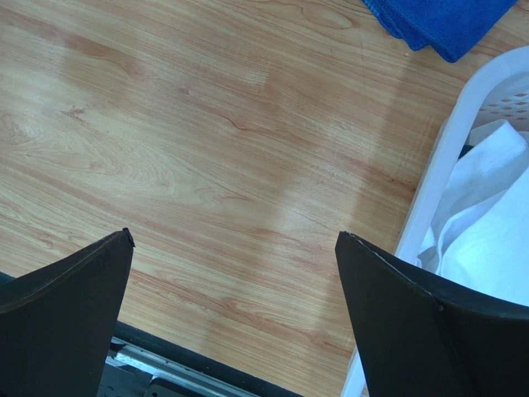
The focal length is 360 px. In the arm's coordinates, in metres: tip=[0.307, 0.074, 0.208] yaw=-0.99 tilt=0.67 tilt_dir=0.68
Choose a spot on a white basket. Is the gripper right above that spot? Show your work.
White basket: at (528, 89)
Going straight down, the gripper lands at: (253, 171)
Error right in the picture ~ 0.183 m
Error up in the picture ~ 0.065 m
Picture right, in the arm's axes = (cos(yaw), sin(yaw)) = (cos(-0.99), sin(-0.99)) = (0.549, -0.836)
Picture up, in the arm's axes = (-sin(yaw), cos(yaw)) = (0.836, 0.549)
Move = error right * picture right + error up * picture up = 0.183 * (0.549, -0.836) + 0.065 * (0.836, 0.549) = (0.155, -0.117) m
Target = tip + move = (0.307, 0.074) + (0.155, -0.117) = (0.462, -0.043) m
Distance to move = sqrt(0.155**2 + (-0.117)**2) = 0.194 m
Lined up (within 0.02 m)? 0.194 >= 0.02, so no
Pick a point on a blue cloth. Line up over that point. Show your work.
Blue cloth: at (448, 23)
Going straight down, the gripper lands at: (253, 171)
Error right in the picture ~ 0.150 m
Error up in the picture ~ 0.118 m
Picture right, in the arm's axes = (cos(yaw), sin(yaw)) = (cos(-0.99), sin(-0.99)) = (0.549, -0.836)
Picture up, in the arm's axes = (-sin(yaw), cos(yaw)) = (0.836, 0.549)
Move = error right * picture right + error up * picture up = 0.150 * (0.549, -0.836) + 0.118 * (0.836, 0.549) = (0.181, -0.061) m
Target = tip + move = (0.307, 0.074) + (0.181, -0.061) = (0.488, 0.013) m
Distance to move = sqrt(0.181**2 + (-0.061)**2) = 0.191 m
Lined up before moving (within 0.02 m)? 0.191 >= 0.02, so no
